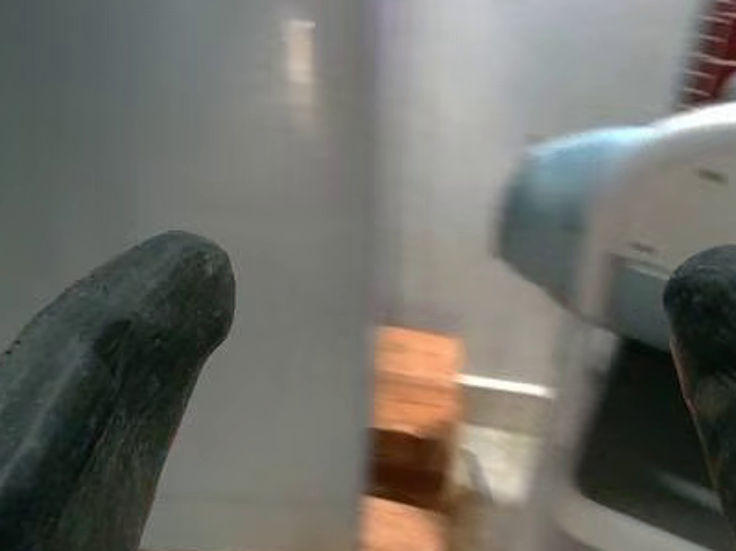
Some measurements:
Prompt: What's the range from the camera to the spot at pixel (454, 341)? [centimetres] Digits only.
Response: 106.7

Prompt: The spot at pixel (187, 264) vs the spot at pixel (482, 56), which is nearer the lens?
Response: spot at pixel (187, 264)

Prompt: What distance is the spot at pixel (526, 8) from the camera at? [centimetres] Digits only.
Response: 83.7

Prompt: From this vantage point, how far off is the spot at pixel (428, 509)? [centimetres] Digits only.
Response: 93.8

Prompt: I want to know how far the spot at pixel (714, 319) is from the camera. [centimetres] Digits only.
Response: 8.9

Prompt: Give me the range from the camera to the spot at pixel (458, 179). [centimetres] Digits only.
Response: 94.7

